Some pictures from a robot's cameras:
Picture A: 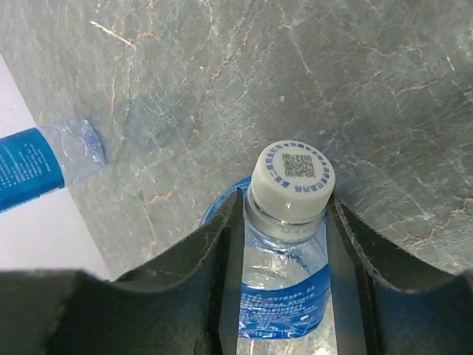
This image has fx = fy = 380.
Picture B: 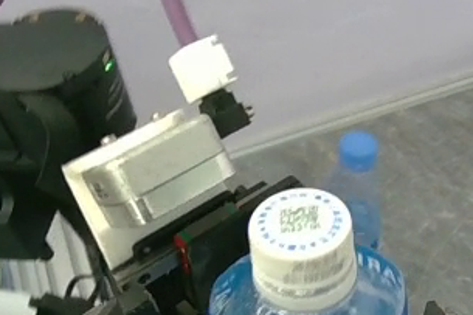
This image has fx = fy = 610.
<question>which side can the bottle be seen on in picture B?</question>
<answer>right</answer>
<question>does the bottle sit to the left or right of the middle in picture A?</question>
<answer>left</answer>
